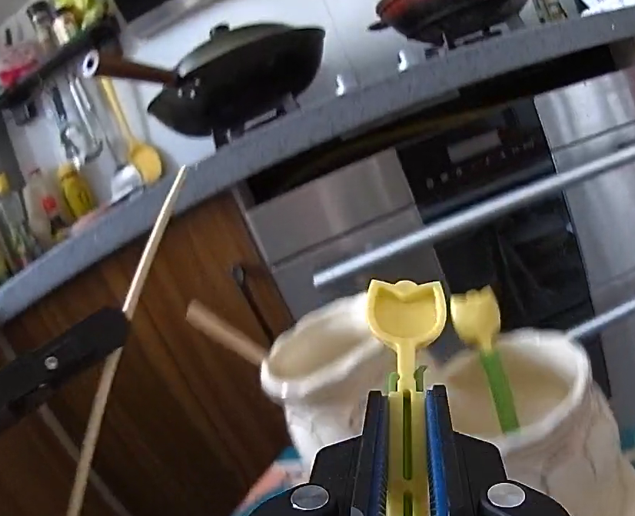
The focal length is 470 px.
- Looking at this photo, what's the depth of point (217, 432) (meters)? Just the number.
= 0.674
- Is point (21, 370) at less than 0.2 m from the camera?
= yep
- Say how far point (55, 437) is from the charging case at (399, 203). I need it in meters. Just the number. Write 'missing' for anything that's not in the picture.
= missing
